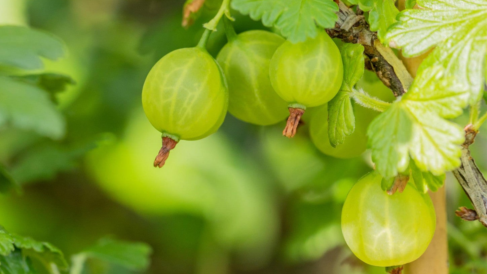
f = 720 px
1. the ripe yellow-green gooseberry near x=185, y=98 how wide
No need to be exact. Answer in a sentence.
I'd estimate 2 cm.
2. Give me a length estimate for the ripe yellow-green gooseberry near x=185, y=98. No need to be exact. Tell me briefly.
Around 3 cm long.
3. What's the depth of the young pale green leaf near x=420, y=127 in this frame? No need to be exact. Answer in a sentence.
That's 13 cm.
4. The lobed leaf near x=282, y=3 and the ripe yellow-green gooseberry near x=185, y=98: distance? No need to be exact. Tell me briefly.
Looks like 3 cm.
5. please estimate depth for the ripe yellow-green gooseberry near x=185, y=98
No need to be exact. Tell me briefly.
Around 15 cm.
